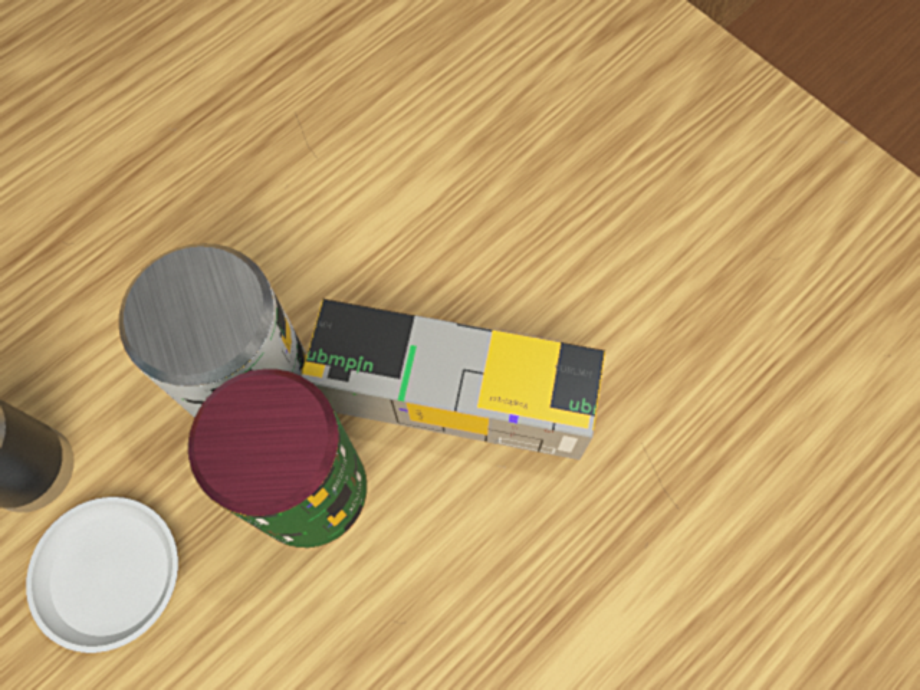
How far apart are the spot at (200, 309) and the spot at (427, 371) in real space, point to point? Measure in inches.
5
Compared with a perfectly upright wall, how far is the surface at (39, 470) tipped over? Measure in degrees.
0
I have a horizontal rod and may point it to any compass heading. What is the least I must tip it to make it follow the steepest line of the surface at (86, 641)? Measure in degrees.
54
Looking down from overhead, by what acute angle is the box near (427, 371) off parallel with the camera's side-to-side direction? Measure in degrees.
11
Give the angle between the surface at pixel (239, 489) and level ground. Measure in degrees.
0
